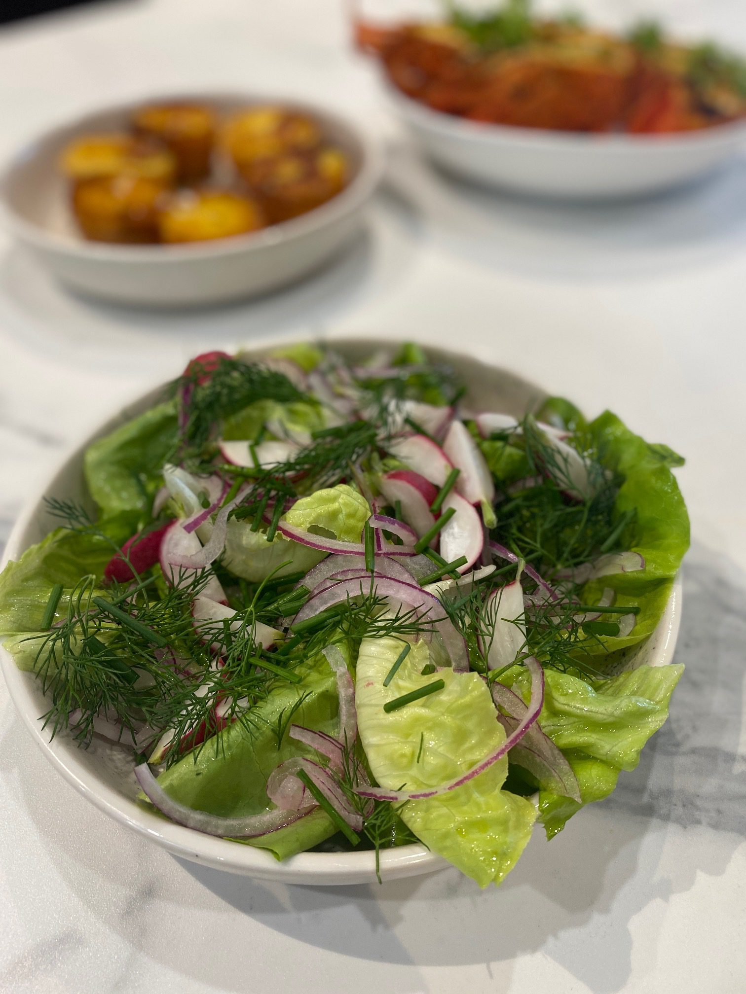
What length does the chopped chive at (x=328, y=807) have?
about 0.025 metres
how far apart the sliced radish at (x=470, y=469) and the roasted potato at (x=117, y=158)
about 0.344 metres
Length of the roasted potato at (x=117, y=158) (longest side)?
about 0.062 metres
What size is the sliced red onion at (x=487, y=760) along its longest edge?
about 0.053 metres
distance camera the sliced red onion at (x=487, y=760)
about 0.292 metres
